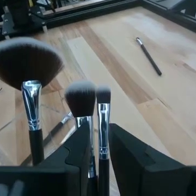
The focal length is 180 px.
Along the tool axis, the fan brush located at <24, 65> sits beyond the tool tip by 2.2 in.
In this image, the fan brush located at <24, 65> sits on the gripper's left.
